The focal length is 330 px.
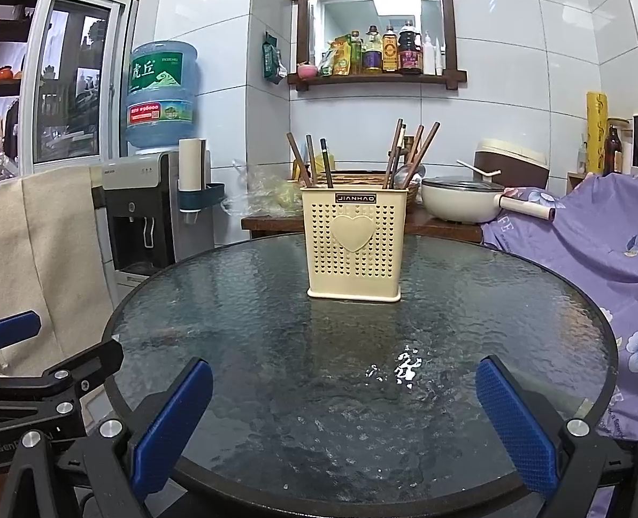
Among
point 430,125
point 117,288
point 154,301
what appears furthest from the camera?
point 430,125

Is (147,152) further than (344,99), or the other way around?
(344,99)

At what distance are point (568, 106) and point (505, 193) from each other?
0.681 metres

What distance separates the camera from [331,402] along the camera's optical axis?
10.41 inches

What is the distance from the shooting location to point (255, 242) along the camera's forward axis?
0.792 metres

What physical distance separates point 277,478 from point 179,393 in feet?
0.473

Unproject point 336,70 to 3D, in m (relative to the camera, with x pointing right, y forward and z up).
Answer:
(0.062, 1.227, 0.793)

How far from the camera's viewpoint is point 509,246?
0.839 metres

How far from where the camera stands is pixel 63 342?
87.3 cm

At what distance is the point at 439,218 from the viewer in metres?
0.995

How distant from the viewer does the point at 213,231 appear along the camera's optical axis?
1245 millimetres

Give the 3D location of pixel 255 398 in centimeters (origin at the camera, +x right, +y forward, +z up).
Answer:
(-5.7, 27.0, -12.3)

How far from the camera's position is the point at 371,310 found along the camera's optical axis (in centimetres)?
43.2

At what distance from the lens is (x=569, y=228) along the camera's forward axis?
71.8 centimetres

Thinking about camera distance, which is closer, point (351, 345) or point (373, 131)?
point (351, 345)

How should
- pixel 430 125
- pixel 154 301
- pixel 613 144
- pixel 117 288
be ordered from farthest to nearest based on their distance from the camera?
pixel 430 125, pixel 117 288, pixel 613 144, pixel 154 301

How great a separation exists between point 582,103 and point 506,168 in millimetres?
636

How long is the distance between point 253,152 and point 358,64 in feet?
1.925

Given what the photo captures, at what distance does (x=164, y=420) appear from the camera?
78 mm

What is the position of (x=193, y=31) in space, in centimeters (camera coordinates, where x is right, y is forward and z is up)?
(-52.4, 103.0, 91.4)

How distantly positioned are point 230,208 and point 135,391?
932 millimetres

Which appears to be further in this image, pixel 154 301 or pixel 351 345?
pixel 154 301

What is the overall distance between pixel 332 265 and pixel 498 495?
13.96 inches
